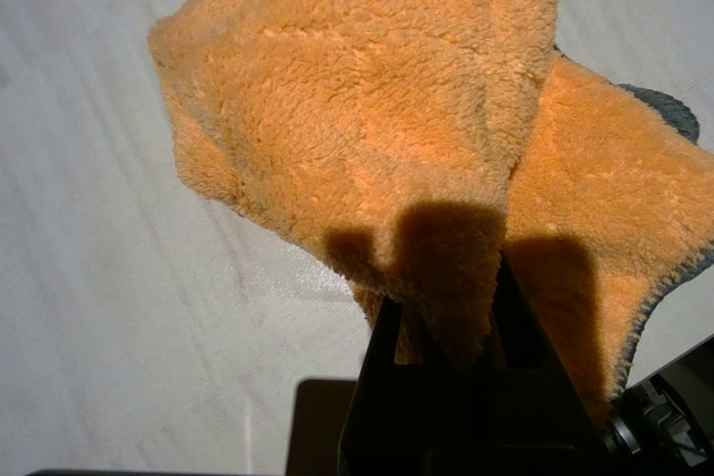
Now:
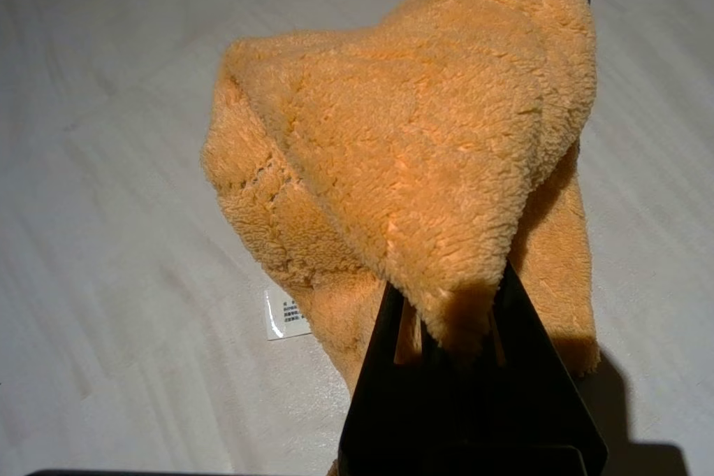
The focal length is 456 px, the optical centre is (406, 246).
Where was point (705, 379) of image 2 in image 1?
[712, 98]
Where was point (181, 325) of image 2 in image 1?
[133, 11]
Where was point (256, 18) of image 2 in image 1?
out of view
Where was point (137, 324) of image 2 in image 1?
[77, 7]
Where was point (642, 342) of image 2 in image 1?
[655, 57]
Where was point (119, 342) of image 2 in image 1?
[56, 27]
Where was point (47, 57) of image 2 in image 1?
out of view
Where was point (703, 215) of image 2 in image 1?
out of view
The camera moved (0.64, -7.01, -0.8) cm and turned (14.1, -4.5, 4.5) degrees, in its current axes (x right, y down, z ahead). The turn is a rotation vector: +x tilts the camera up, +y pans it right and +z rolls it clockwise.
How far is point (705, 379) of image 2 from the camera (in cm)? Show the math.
In image 1: (712, 98)
Lens distortion: small
Corrected for the turn = (712, 98) rotated by (-14.1, 4.5, -4.5) degrees = (739, 186)
Parallax in y = 186 - 379 = -193 px
Pixels from centre = 186 - 246 = -60 px
Depth = (focal length * move down - pixels from centre * move ahead) / parallax = (456 * (-7.01) - (-60) * (-0.8)) / (-193) = (-3196.56 - 48) / (-193) = -3244.56 / (-193) = 16.8 cm
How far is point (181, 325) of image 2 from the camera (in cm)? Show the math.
In image 1: (133, 11)
Lens distortion: small
Corrected for the turn = (133, 11) rotated by (-14.1, 4.5, -4.5) degrees = (188, 163)
Parallax in y = 163 - 325 = -162 px
Pixels from centre = 163 - 246 = -83 px
Depth = (focal length * move down - pixels from centre * move ahead) / parallax = (456 * (-7.01) - (-83) * (-0.8)) / (-162) = (-3196.56 - 66.4) / (-162) = -3262.96 / (-162) = 20.1 cm
